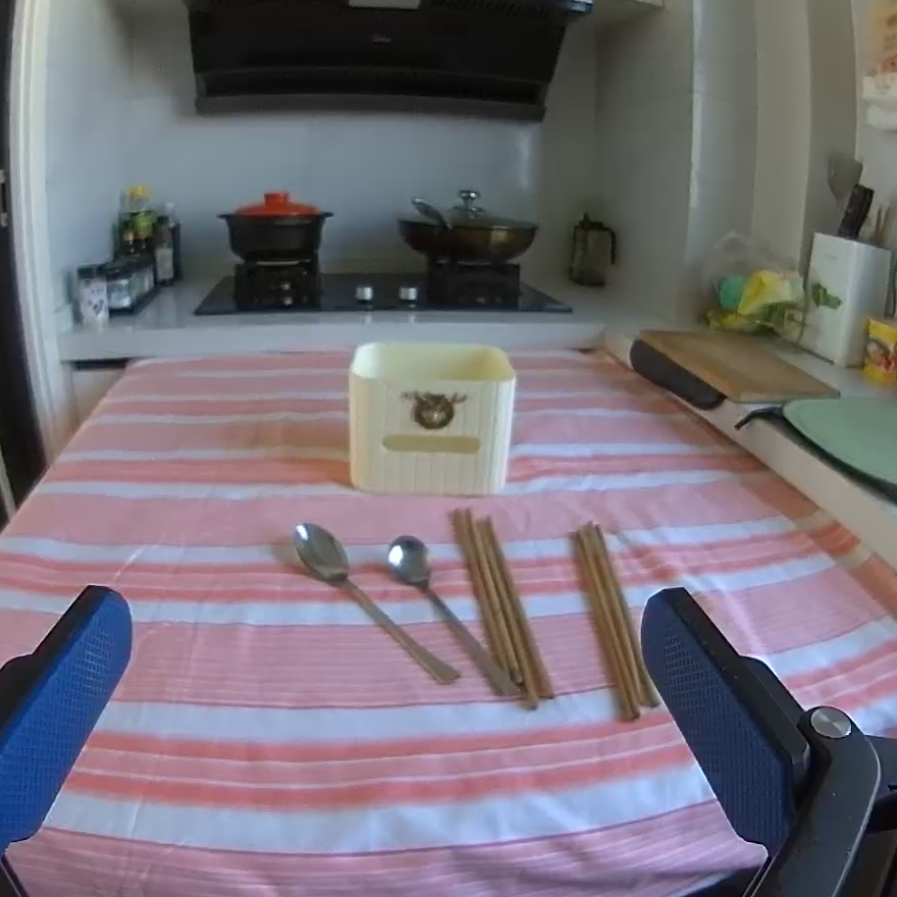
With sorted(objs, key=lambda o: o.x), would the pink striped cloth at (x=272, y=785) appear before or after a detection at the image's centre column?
Before
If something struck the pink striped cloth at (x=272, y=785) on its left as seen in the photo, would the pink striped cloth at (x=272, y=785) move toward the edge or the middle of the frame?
The middle
